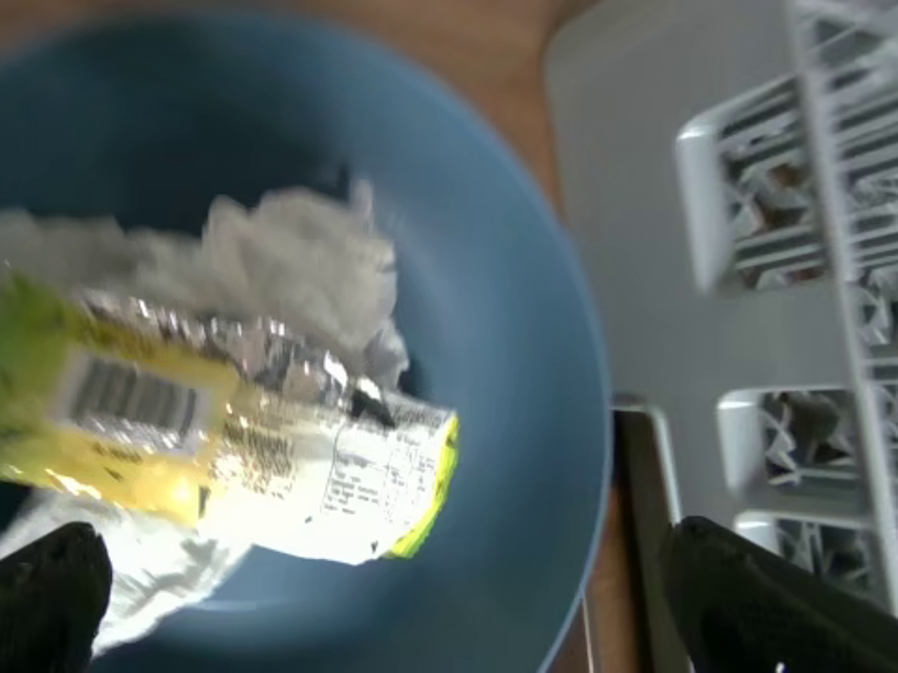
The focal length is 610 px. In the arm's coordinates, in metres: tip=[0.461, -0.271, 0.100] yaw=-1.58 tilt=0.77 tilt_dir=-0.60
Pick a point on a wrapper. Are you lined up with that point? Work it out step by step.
Wrapper: pixel (210, 440)
Where the gripper would land, going straight down: (257, 508)
Offset right in the image: about -0.014 m
Offset up in the image: about 0.017 m
Image right, in the arm's axes = (cos(yaw), sin(yaw)) = (cos(-1.58), sin(-1.58)) = (-0.009, -1.000)
Image up, in the arm's axes = (-sin(yaw), cos(yaw)) = (1.000, -0.009)
Move = offset right * image right + offset up * image up = -0.014 * (-0.009, -1.000) + 0.017 * (1.000, -0.009) = (0.017, 0.014) m
Target = tip + move = (0.461, -0.271) + (0.017, 0.014) = (0.478, -0.257) m
Length of the move = sqrt(0.017^2 + 0.014^2) = 0.022 m
Lined up (within 0.02 m)? 0.022 >= 0.02, so no
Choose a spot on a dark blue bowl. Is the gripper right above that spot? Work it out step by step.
Dark blue bowl: pixel (535, 430)
Where the gripper would land, going straight down: (257, 508)
Offset right in the image: about 0.089 m
Offset up in the image: about 0.020 m
Image right, in the arm's axes = (cos(yaw), sin(yaw)) = (cos(-1.58), sin(-1.58)) = (-0.009, -1.000)
Image up, in the arm's axes = (-sin(yaw), cos(yaw)) = (1.000, -0.009)
Move = offset right * image right + offset up * image up = 0.089 * (-0.009, -1.000) + 0.020 * (1.000, -0.009) = (0.019, -0.089) m
Target = tip + move = (0.461, -0.271) + (0.019, -0.089) = (0.480, -0.360) m
Length of the move = sqrt(0.019^2 + (-0.089)^2) = 0.091 m
Lined up (within 0.02 m)? 0.091 >= 0.02, so no
